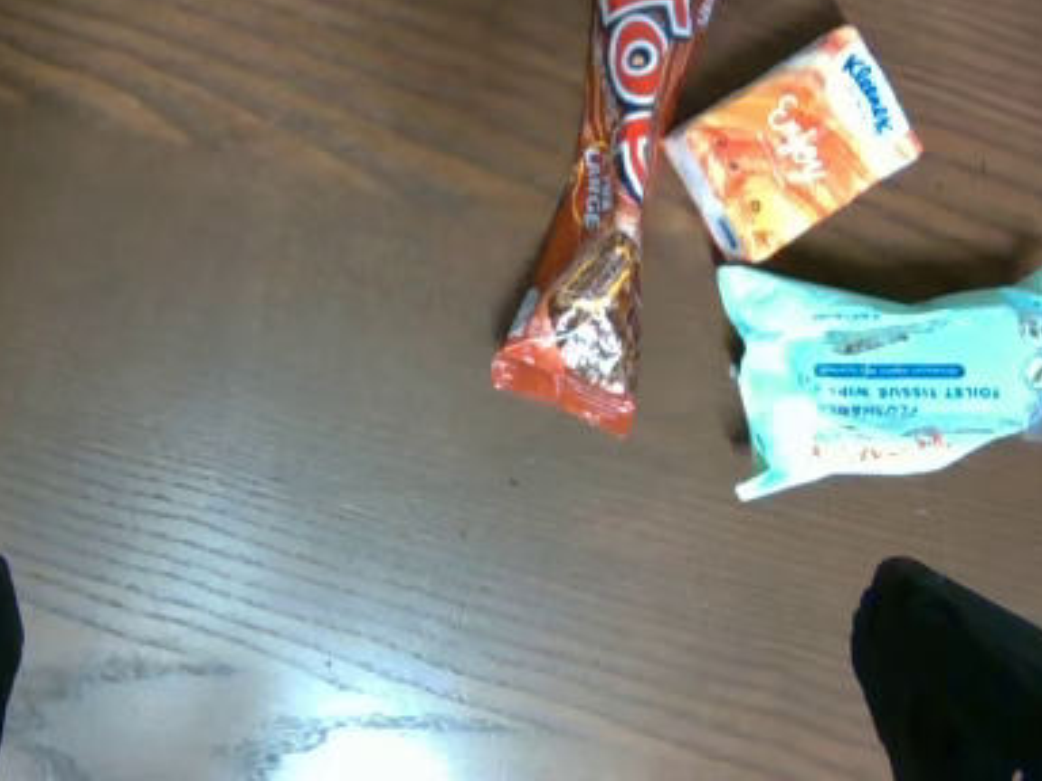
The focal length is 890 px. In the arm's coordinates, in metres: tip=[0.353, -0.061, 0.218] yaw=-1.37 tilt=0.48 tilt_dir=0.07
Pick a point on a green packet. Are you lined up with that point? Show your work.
Green packet: at (888, 383)
Where the gripper would land: (386, 396)
Offset right in the image ≈ 0.163 m
Offset up in the image ≈ 0.010 m
Image right, in the arm's axes = (cos(yaw), sin(yaw)) = (cos(-1.37), sin(-1.37)) = (0.199, -0.980)
Image up, in the arm's axes = (-sin(yaw), cos(yaw)) = (0.980, 0.199)
Move = offset right × image right + offset up × image up = 0.163 × (0.199, -0.980) + 0.010 × (0.980, 0.199) = (0.042, -0.158) m
Goal = tip + move = (0.353, -0.061) + (0.042, -0.158) = (0.395, -0.219) m
Length of the move = √(0.042² + (-0.158)²) = 0.163 m
Lined up (within 0.02 m)? 0.163 ≥ 0.02, so no
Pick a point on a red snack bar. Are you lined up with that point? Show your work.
Red snack bar: at (568, 356)
Where the gripper would land: (386, 396)
Offset right in the image ≈ 0.061 m
Offset up in the image ≈ 0.016 m
Image right, in the arm's axes = (cos(yaw), sin(yaw)) = (cos(-1.37), sin(-1.37)) = (0.199, -0.980)
Image up, in the arm's axes = (-sin(yaw), cos(yaw)) = (0.980, 0.199)
Move = offset right × image right + offset up × image up = 0.061 × (0.199, -0.980) + 0.016 × (0.980, 0.199) = (0.028, -0.057) m
Goal = tip + move = (0.353, -0.061) + (0.028, -0.057) = (0.381, -0.118) m
Length of the move = √(0.028² + (-0.057)²) = 0.064 m
Lined up (within 0.02 m)? 0.064 ≥ 0.02, so no
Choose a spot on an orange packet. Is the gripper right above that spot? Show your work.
Orange packet: at (780, 155)
Where the gripper would land: (386, 396)
Offset right in the image ≈ 0.132 m
Offset up in the image ≈ 0.085 m
Image right, in the arm's axes = (cos(yaw), sin(yaw)) = (cos(-1.37), sin(-1.37)) = (0.199, -0.980)
Image up, in the arm's axes = (-sin(yaw), cos(yaw)) = (0.980, 0.199)
Move = offset right × image right + offset up × image up = 0.132 × (0.199, -0.980) + 0.085 × (0.980, 0.199) = (0.110, -0.112) m
Goal = tip + move = (0.353, -0.061) + (0.110, -0.112) = (0.463, -0.173) m
Length of the move = √(0.110² + (-0.112)²) = 0.157 m
Lined up (within 0.02 m)? 0.157 ≥ 0.02, so no
